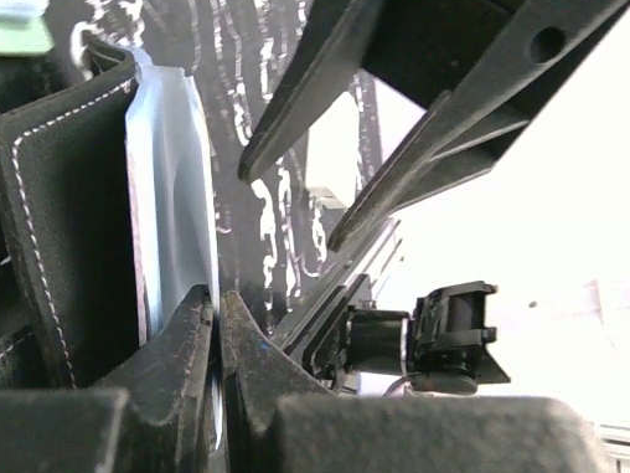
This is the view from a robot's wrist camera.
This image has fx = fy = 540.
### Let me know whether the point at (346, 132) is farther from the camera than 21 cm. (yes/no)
Yes.

